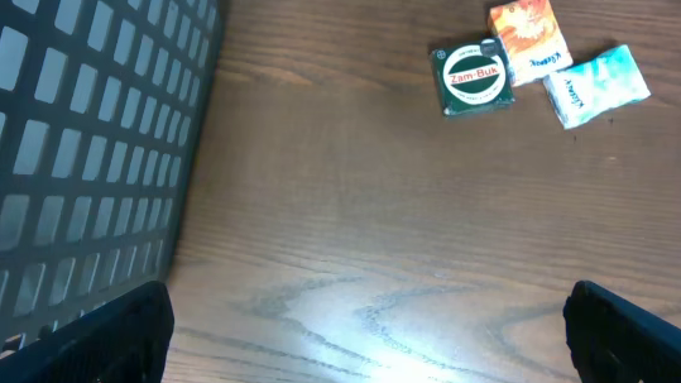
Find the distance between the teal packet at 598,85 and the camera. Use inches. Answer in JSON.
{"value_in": 13.9}
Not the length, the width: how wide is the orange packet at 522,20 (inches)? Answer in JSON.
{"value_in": 1.9}
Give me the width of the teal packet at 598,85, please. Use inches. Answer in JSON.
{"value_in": 1.7}
